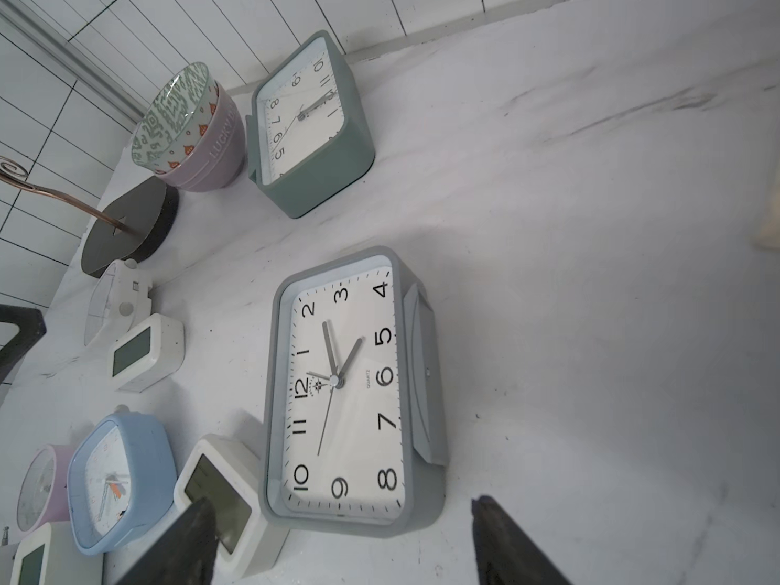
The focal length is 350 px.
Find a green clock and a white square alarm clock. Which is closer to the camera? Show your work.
Green clock: at (306, 129), depth: about 30.1 cm
White square alarm clock: at (218, 477), depth: about 24.1 cm
Depths: 24.1 < 30.1
Closer: white square alarm clock
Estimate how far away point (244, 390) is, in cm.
29.2
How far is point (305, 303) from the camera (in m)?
0.246
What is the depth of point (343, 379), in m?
0.211
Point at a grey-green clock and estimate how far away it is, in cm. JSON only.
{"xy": [355, 457], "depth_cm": 19.1}
